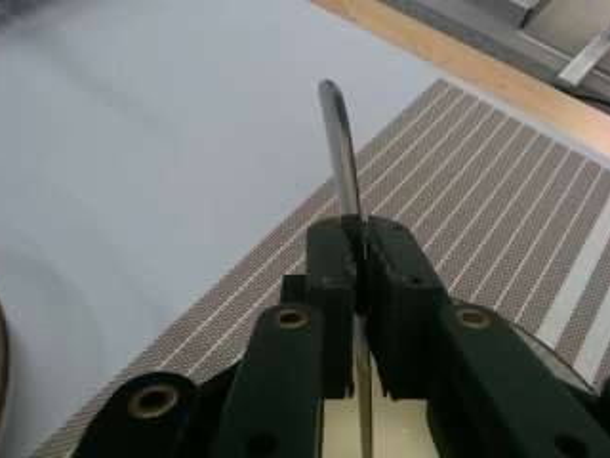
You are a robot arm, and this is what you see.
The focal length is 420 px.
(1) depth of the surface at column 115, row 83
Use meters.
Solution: 0.312 meters or so.
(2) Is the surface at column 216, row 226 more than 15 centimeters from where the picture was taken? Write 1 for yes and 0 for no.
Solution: 1
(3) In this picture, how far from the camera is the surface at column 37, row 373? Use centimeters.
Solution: The depth is 20.2 centimeters.
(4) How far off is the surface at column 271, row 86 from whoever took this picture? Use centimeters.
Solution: About 31.9 centimeters.
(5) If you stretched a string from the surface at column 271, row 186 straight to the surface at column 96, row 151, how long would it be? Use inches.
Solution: I'd say 4.7 inches.
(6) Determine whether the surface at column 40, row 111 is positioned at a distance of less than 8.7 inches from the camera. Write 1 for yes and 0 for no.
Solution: 0
